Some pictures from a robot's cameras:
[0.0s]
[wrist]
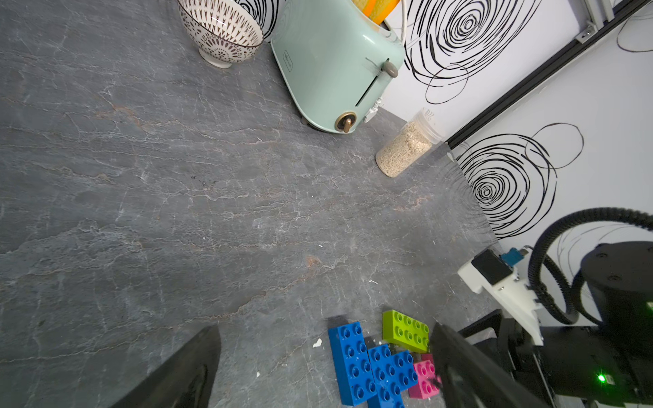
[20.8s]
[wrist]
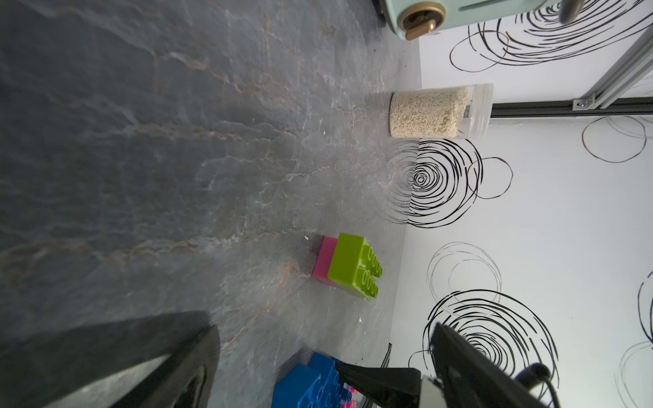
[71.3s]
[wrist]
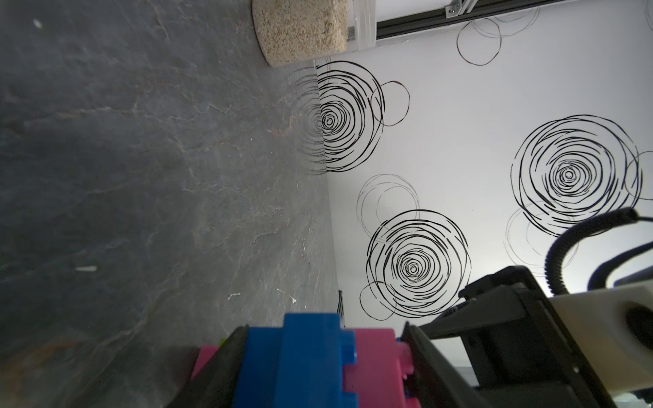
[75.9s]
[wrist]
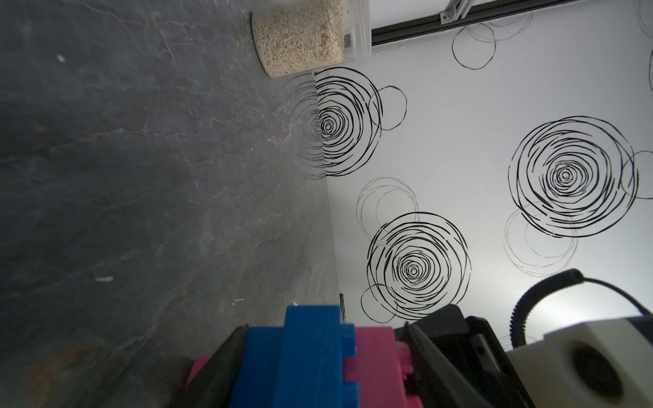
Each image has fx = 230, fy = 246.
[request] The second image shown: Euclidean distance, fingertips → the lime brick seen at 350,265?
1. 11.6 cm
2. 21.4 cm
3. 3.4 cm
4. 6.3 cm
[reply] 4
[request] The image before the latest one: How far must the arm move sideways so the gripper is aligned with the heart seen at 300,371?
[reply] 0.7 cm left
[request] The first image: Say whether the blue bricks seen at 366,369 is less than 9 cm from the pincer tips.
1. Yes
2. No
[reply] 2
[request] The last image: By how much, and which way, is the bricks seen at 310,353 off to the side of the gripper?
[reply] 0.4 cm left
